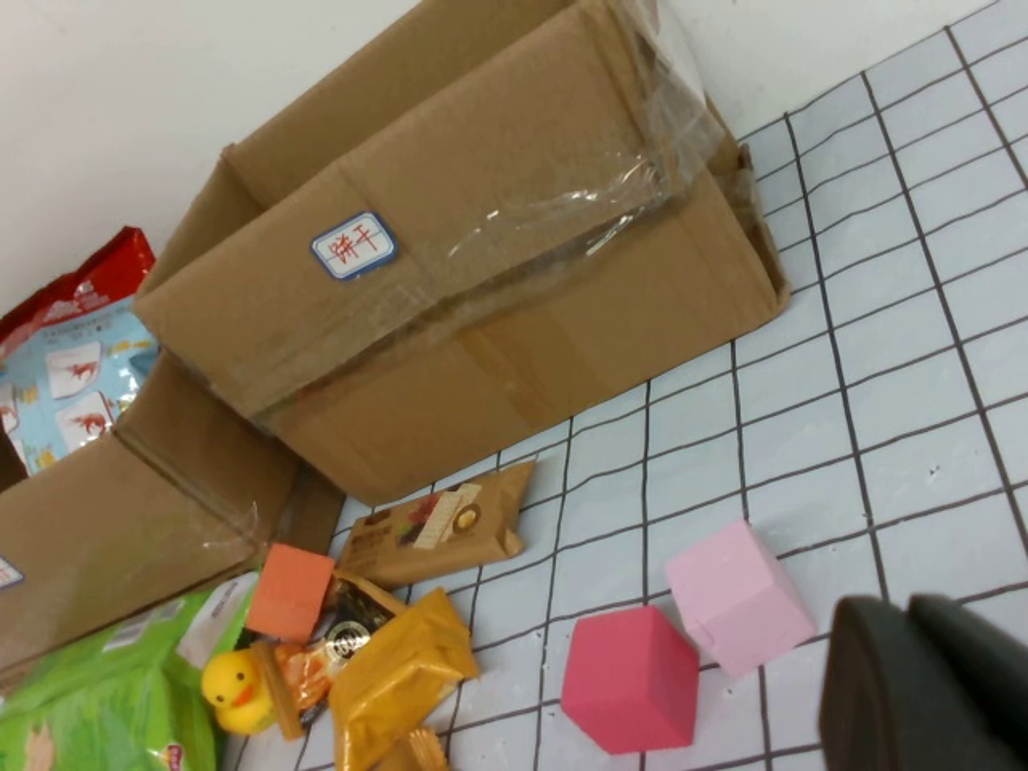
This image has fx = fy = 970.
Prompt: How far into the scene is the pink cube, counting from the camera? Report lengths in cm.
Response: 34.3 cm or so.

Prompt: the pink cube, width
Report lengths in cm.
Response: 4.2 cm

